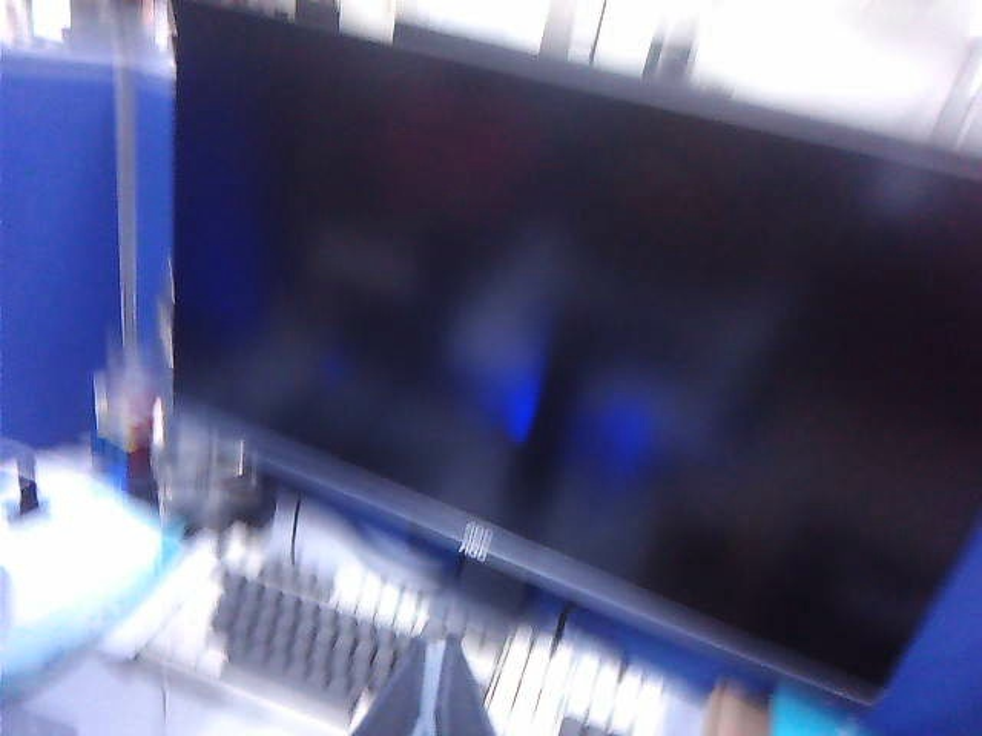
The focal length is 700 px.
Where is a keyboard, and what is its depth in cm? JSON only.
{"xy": [309, 621], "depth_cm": 62.6}
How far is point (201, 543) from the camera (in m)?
0.68
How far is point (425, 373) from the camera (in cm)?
52.8
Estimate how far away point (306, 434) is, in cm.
59.2
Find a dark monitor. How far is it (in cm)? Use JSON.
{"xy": [553, 339], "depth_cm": 48.2}
